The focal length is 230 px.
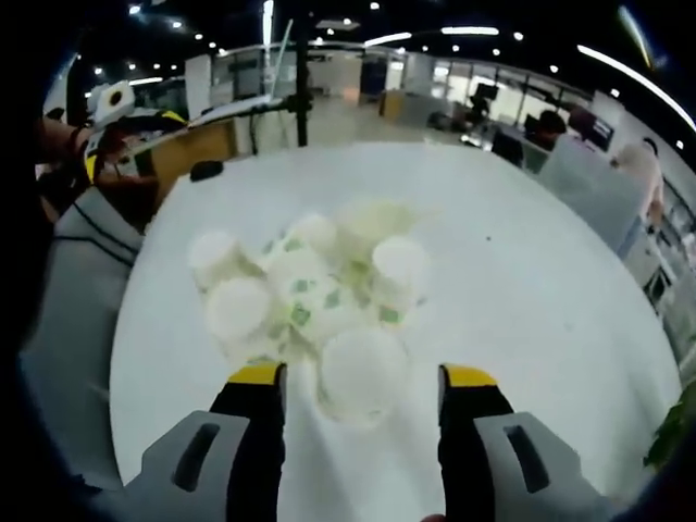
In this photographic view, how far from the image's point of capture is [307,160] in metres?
0.517

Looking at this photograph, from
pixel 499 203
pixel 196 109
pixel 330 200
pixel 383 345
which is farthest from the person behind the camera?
pixel 196 109

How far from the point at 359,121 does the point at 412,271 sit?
5.063 metres

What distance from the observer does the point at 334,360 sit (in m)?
0.114

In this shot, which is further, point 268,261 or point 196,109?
point 196,109

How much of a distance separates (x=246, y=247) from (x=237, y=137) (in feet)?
7.430

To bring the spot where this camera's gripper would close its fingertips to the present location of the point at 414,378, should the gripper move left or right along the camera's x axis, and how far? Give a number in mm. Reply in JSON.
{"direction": "right", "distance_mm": 38}

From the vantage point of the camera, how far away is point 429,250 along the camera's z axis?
310 mm

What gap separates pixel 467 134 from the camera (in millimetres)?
3910

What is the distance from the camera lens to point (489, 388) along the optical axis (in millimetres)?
76

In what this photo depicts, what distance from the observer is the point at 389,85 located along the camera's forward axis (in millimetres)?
3983

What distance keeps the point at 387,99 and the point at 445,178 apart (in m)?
4.842

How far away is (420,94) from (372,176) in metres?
5.055

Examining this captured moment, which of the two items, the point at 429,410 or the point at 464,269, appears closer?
the point at 429,410

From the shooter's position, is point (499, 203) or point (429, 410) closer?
point (429, 410)

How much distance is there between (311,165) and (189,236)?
314mm

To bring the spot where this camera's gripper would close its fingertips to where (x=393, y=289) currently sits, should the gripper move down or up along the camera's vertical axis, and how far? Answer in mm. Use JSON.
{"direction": "up", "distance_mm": 37}

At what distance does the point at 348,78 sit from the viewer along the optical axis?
13.718ft

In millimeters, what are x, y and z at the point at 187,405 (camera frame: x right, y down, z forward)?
(-159, 129, 138)

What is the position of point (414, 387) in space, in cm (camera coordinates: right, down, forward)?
(4.9, 10.9, 18.1)

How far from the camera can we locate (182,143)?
4.134ft

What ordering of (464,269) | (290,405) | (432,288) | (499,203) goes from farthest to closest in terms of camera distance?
(499,203)
(464,269)
(432,288)
(290,405)

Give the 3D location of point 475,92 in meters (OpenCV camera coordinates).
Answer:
(2.264, -3.359, 3.148)

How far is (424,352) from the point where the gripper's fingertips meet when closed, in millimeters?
98

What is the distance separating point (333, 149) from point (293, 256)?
51.4 centimetres

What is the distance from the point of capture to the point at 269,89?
391.2 cm

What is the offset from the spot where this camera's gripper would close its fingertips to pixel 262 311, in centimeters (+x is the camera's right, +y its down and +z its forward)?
(-7.2, -2.6, 0.7)
